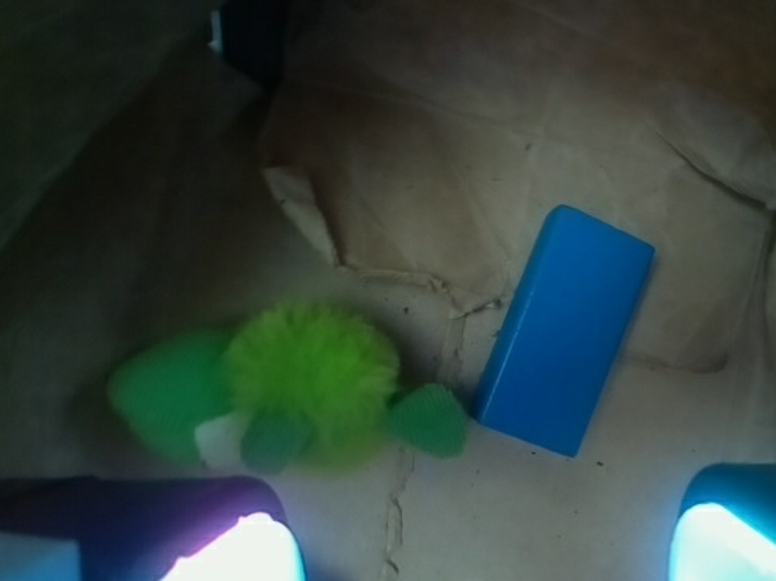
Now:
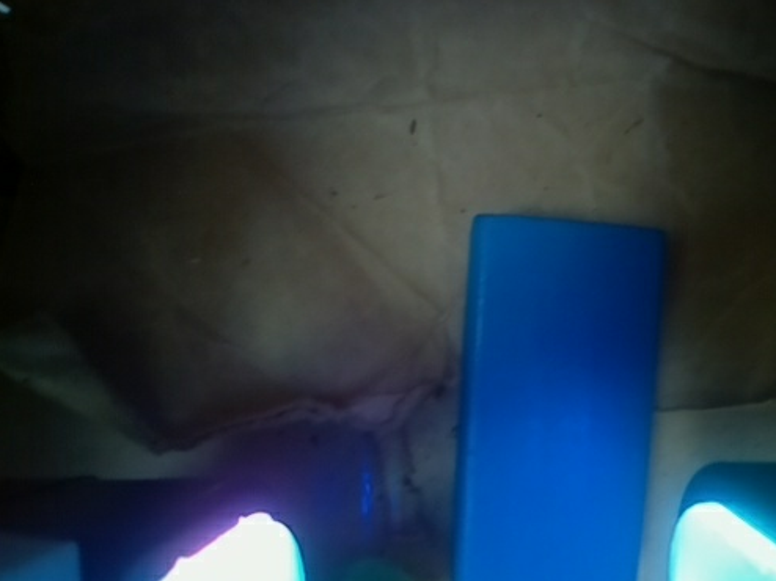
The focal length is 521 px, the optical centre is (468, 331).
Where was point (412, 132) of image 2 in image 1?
[527, 150]
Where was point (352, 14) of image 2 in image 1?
[521, 72]
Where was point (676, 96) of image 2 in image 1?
[681, 184]
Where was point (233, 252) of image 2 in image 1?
[401, 179]
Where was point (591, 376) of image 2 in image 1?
[594, 311]
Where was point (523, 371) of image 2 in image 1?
[559, 296]
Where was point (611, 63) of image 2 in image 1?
[651, 153]
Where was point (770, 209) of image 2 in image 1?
[713, 263]
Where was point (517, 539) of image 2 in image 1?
[526, 388]
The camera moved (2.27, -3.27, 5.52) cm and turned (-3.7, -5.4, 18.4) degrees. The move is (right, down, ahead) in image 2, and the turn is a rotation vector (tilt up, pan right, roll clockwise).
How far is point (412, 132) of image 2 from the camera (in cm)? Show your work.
In image 1: (527, 150)
Lens distortion: small
Corrected for the turn = (527, 150) rotated by (3.7, 5.4, -18.4) degrees = (510, 92)
Shift in x = 510 - 412 = 98 px
Pixels from centre = 510 - 468 = 42 px
Depth = (focal length * move right - pixels from centre * move ahead) / shift = (521 * 2.27 - 42 * 5.52) / 98 = (1182.67 - 231.84) / 98 = 950.83 / 98 = 9.7 cm
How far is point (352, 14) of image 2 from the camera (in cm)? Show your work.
In image 1: (521, 72)
Lens distortion: too large to triangulate
Estimated depth ≈ 8.6 cm
